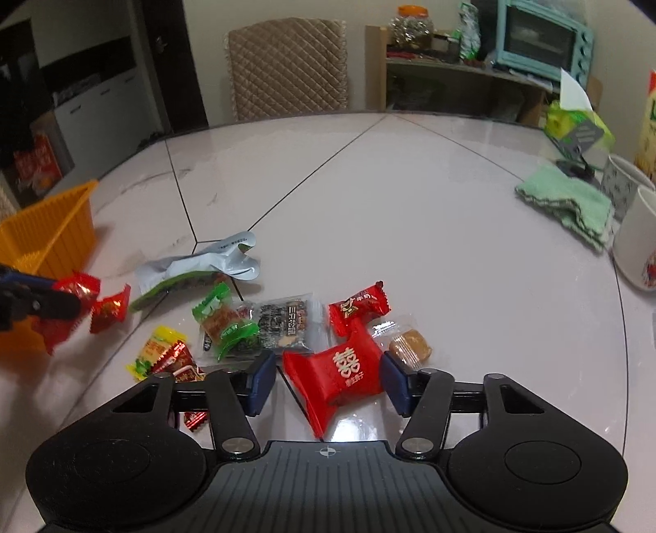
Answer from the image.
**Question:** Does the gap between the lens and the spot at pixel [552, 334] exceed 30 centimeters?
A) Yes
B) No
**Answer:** B) No

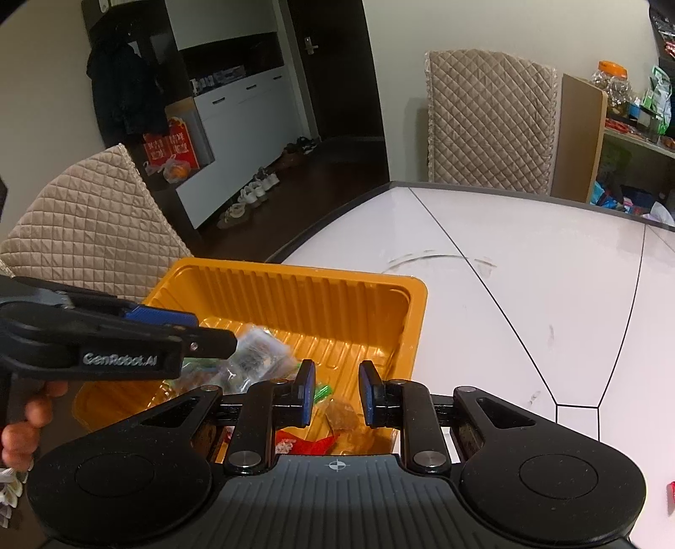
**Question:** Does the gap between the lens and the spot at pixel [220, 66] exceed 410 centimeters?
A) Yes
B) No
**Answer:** B) No

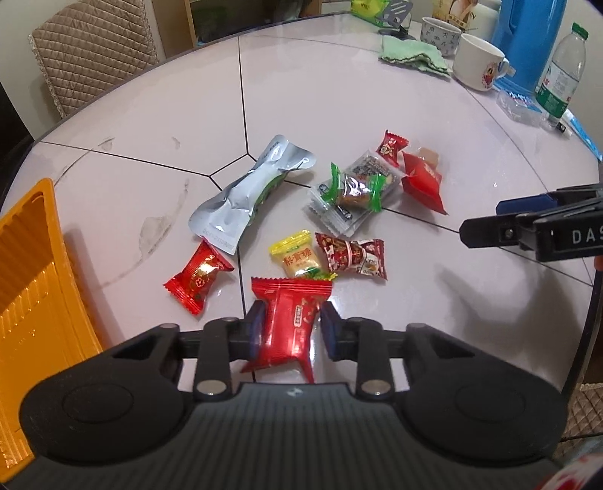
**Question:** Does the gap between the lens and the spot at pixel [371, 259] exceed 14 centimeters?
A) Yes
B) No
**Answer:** A) Yes

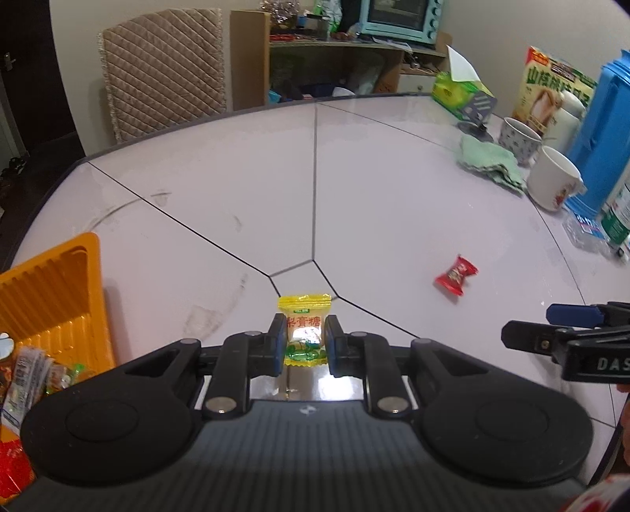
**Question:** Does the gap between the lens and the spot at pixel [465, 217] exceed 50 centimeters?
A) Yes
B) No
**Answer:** B) No

